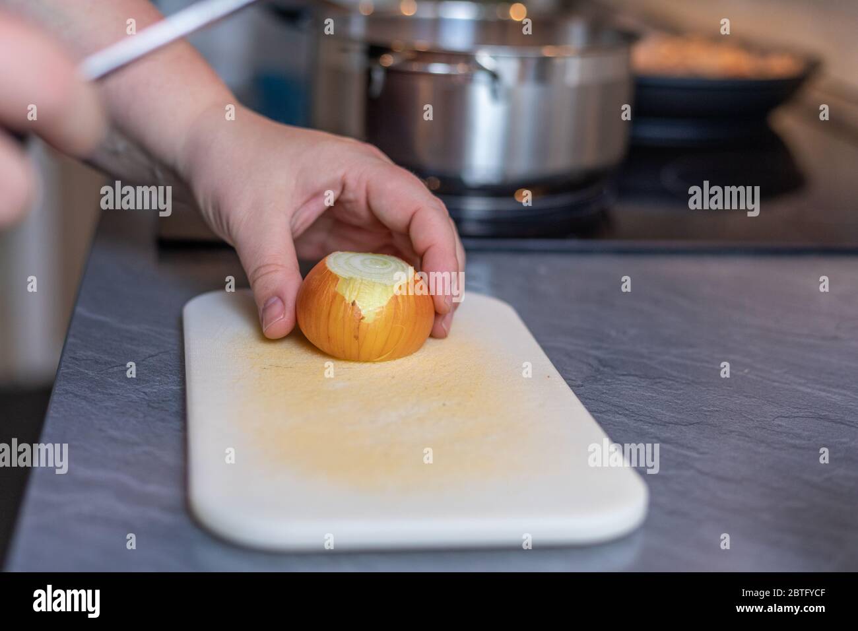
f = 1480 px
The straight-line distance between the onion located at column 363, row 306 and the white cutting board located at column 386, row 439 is 9.9 cm.
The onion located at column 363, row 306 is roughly 7.2 cm across.
